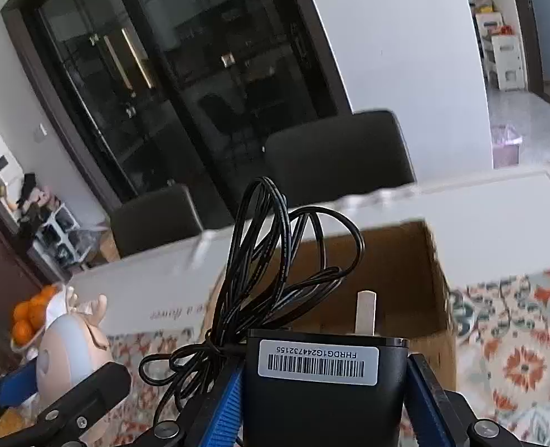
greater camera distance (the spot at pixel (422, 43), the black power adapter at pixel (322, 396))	The spot at pixel (422, 43).
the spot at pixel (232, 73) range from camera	5.0 feet.
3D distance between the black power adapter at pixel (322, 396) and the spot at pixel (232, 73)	5.4 feet.
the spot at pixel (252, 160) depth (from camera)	5.9 feet.
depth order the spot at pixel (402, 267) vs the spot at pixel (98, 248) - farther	The spot at pixel (98, 248).
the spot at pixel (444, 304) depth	0.8 feet.
